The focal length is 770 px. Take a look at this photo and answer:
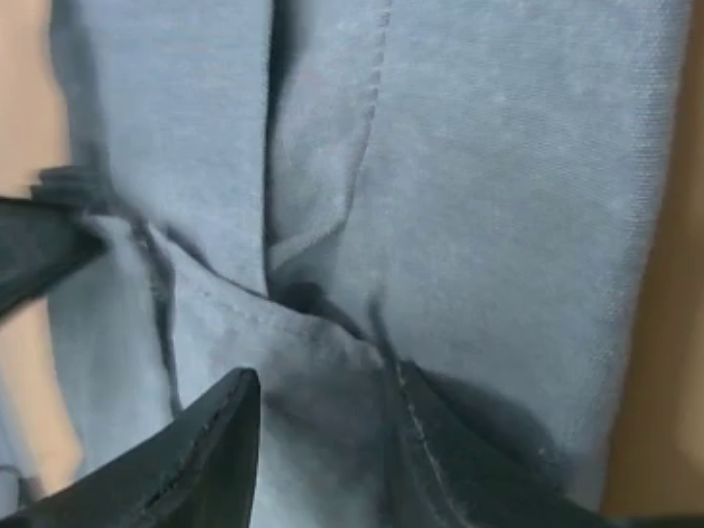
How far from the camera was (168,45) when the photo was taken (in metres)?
0.189

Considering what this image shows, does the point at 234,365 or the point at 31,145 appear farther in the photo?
the point at 31,145

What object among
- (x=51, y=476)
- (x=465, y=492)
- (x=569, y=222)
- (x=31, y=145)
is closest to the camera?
(x=465, y=492)

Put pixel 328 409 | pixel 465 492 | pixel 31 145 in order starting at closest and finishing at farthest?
pixel 465 492
pixel 328 409
pixel 31 145

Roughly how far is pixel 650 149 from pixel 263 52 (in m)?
0.088

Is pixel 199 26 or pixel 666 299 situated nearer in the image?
pixel 666 299

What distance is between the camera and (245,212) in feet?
0.549

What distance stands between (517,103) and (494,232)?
20 mm

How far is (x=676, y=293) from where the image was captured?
0.329 feet

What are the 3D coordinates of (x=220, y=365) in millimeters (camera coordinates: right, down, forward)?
(-31, 24, 179)

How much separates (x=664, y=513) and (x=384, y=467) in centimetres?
5.4

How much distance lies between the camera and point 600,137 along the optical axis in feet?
0.340

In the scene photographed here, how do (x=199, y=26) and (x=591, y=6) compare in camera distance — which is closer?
(x=591, y=6)

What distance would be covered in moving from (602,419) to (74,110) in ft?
0.653

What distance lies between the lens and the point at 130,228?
213mm

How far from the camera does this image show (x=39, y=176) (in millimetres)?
259

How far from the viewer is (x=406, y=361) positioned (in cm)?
13.8

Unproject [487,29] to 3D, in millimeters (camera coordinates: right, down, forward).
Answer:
(20, -35, 115)

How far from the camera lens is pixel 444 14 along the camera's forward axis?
12.1 centimetres

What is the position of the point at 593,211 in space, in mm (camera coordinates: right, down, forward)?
(33, -7, 106)

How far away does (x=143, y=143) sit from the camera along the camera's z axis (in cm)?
20.5

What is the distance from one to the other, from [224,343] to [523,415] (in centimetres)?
8.0

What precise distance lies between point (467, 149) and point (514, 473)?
0.173ft
